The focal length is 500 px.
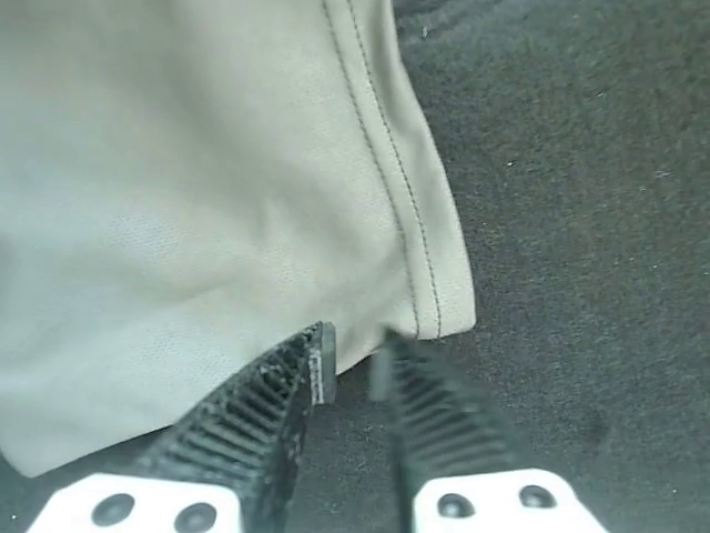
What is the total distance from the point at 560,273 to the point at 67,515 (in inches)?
6.60

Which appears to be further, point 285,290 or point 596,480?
point 596,480

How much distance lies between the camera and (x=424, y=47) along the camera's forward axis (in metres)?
0.168

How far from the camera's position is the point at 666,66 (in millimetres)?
169

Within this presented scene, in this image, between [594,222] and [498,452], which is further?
[594,222]

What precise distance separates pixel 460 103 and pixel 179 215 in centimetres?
10.1

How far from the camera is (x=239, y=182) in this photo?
158 millimetres

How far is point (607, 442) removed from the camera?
8.00 inches

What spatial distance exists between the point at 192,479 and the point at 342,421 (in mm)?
125

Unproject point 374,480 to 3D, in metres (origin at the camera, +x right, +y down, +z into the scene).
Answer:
(0.010, 0.091, 0.208)

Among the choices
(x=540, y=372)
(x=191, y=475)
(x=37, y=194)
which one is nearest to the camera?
(x=191, y=475)

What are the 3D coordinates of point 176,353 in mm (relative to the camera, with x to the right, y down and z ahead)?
(-57, 31, 166)

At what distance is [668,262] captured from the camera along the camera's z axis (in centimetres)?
18.6

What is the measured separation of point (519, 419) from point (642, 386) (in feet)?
0.160

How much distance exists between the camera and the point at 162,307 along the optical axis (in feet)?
0.542

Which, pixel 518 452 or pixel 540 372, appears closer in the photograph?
pixel 518 452

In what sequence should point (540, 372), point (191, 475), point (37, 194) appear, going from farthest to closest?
1. point (540, 372)
2. point (37, 194)
3. point (191, 475)

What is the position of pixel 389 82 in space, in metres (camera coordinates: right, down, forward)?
(0.012, -0.052, 0.150)

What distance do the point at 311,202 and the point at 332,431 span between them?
0.098 metres

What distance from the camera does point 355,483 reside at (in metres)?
0.209

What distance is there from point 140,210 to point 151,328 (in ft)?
0.128

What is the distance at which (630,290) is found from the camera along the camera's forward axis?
188 millimetres

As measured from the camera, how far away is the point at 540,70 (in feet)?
0.557
